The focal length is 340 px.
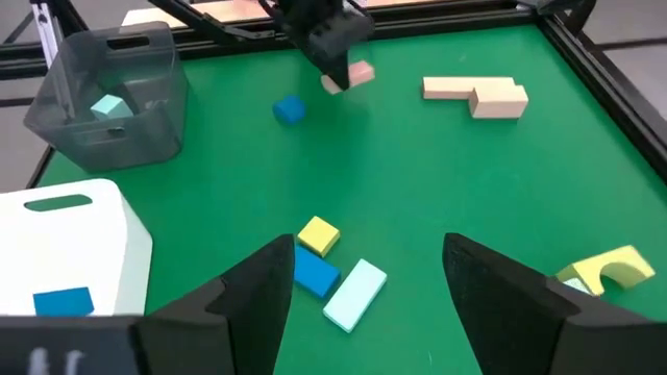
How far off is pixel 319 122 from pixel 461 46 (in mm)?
267

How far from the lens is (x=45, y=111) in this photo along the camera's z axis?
376mm

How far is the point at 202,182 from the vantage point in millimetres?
396

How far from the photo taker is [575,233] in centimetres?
33.6

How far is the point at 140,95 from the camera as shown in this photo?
0.489m

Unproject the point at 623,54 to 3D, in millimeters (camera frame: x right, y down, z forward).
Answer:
(1390, -648, 1604)

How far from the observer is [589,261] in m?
0.287

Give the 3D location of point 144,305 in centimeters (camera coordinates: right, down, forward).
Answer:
(-17.8, 10.9, 31.1)

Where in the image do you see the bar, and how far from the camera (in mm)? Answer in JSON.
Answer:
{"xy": [354, 75], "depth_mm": 428}

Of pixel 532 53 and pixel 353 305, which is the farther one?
pixel 532 53

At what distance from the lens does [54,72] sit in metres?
0.411

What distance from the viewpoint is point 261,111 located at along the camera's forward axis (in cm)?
46.1

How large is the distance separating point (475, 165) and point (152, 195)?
37.7 centimetres

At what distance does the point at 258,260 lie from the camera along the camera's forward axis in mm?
82

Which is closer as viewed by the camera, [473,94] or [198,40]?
[473,94]

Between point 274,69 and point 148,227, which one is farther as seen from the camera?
point 274,69

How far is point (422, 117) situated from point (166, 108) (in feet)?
1.021

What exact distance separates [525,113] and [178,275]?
454 millimetres
